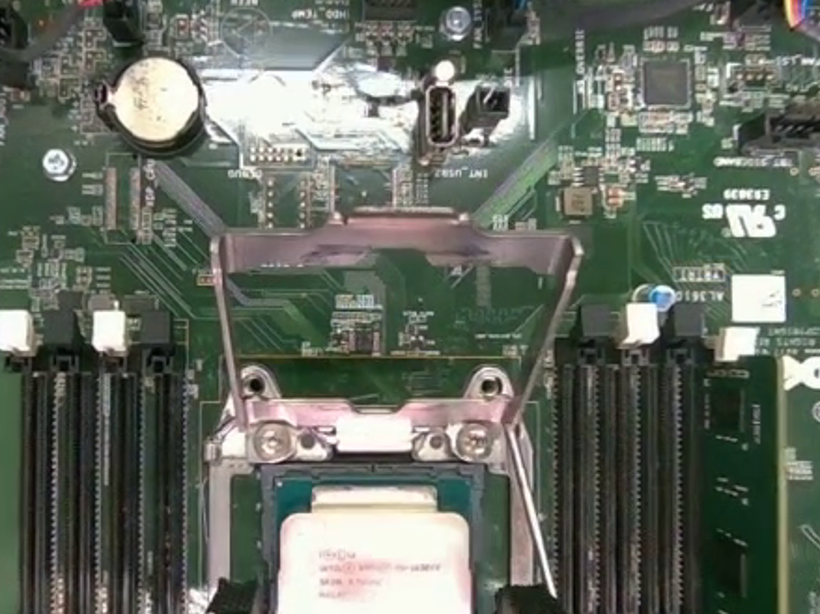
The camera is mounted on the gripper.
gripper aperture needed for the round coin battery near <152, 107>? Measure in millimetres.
~24 millimetres
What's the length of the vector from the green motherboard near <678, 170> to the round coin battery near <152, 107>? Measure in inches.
~5.1 inches
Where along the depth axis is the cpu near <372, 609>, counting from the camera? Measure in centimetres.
~16.8 centimetres
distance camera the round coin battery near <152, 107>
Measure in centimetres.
~17.2 centimetres
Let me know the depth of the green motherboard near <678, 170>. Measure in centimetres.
~18.2 centimetres
